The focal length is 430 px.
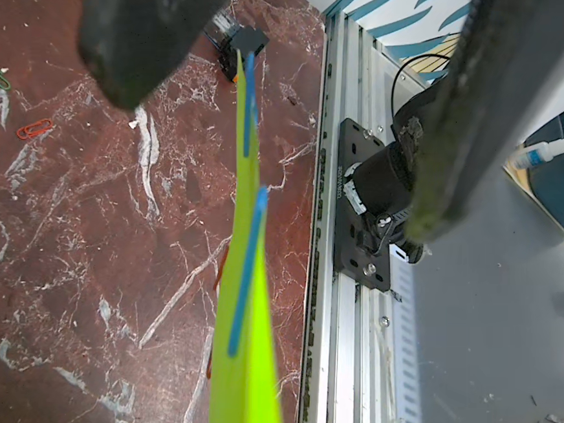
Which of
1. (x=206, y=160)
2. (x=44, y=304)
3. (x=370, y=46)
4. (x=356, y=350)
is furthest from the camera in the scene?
(x=370, y=46)

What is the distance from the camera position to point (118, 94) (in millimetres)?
59

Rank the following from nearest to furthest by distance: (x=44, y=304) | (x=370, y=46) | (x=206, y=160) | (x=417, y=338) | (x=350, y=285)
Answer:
(x=44, y=304)
(x=206, y=160)
(x=350, y=285)
(x=417, y=338)
(x=370, y=46)

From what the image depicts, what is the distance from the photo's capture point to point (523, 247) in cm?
73.2

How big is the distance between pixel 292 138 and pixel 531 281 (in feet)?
1.47

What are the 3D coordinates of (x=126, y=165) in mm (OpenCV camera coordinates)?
(-125, -34, 331)

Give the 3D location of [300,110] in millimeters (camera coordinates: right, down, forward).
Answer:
(17, -109, 515)

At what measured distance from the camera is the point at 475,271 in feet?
2.00

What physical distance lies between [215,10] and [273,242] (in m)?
0.32

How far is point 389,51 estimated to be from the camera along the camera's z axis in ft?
2.40

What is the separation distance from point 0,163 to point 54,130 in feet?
0.16

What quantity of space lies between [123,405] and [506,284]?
556mm

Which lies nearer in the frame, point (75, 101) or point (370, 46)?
point (75, 101)

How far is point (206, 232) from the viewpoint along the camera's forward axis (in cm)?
35.7

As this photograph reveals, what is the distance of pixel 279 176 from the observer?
44.4 centimetres

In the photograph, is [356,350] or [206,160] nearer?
[206,160]

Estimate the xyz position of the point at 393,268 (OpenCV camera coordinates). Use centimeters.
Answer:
(11.7, 5.8, 49.9)

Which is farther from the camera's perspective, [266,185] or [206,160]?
[266,185]

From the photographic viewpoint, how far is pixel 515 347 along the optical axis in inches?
23.37

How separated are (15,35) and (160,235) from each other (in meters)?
0.18

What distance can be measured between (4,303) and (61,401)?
6.5 cm

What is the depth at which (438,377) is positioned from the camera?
0.47 m

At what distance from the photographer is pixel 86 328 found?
26.3 centimetres
